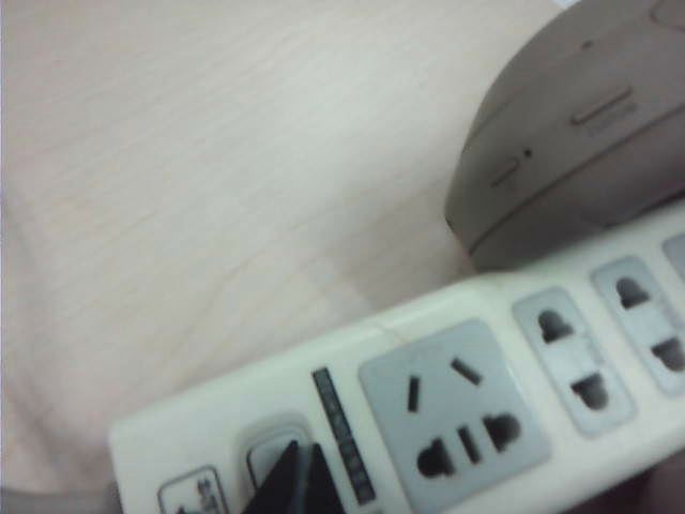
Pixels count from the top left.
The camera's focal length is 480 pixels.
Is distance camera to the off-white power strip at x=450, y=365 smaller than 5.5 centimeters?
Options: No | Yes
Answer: No
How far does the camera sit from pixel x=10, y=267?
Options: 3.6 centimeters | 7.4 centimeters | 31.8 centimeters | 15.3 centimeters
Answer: 15.3 centimeters
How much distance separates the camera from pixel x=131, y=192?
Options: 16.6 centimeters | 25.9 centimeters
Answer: 16.6 centimeters
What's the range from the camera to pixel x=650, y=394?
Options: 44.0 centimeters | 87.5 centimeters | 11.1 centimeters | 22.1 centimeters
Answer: 11.1 centimeters
